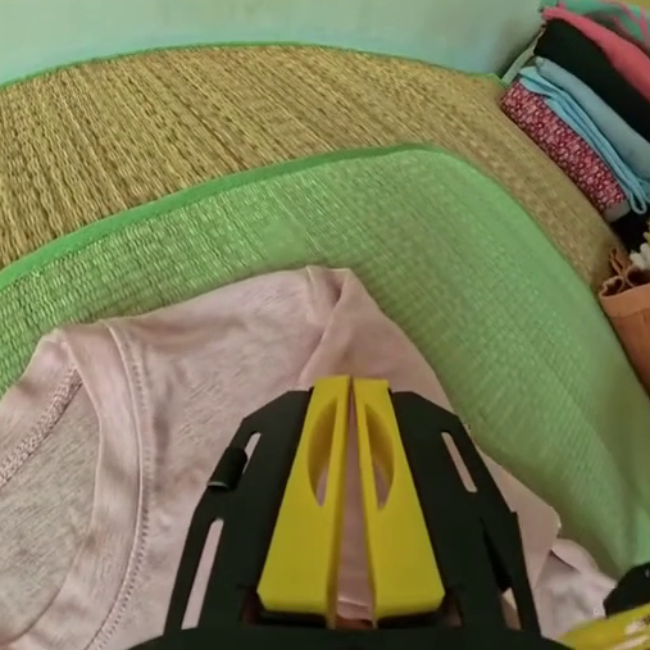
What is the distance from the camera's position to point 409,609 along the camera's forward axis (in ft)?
0.169

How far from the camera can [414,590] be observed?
54 mm

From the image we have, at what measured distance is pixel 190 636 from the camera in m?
0.042

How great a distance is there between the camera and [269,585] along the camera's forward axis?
0.056 meters

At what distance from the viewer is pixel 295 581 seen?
5.7 cm

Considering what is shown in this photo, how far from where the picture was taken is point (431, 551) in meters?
0.061

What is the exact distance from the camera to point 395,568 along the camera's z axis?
0.192 ft
